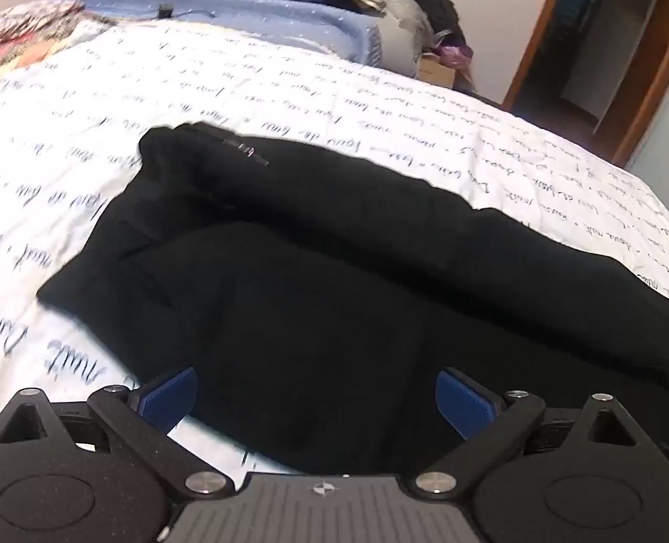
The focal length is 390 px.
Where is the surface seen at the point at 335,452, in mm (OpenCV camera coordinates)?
(1, 105, 213)

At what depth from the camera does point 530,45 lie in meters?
2.184

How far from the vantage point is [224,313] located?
26.1 cm

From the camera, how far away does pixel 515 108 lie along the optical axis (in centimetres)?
260.1

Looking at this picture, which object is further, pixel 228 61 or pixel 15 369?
pixel 228 61

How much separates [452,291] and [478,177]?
0.225 m

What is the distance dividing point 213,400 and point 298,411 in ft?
0.169

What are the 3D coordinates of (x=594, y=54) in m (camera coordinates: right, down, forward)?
(2.453, -2.027, 2.662)

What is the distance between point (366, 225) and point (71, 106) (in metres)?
0.442

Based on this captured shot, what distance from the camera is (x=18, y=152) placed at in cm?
32.9

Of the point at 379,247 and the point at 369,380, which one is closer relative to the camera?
the point at 369,380

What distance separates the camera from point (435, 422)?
0.238 m

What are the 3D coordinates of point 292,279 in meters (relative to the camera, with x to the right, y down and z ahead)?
(-0.032, 0.006, 0.295)

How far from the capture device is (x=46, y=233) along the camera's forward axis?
26.9cm

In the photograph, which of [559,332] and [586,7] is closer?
[559,332]

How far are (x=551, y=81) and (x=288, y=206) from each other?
395.7 cm

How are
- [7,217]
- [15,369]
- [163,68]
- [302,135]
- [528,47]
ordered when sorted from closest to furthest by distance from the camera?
[15,369]
[7,217]
[302,135]
[163,68]
[528,47]

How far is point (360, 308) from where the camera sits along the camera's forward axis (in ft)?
0.951

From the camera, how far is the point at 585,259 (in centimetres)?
39.8

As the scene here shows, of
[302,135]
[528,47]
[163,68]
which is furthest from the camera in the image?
[528,47]

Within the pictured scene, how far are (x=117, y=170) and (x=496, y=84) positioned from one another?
285.1 cm

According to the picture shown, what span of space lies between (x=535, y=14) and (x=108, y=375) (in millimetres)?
2988

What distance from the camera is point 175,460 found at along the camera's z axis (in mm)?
64
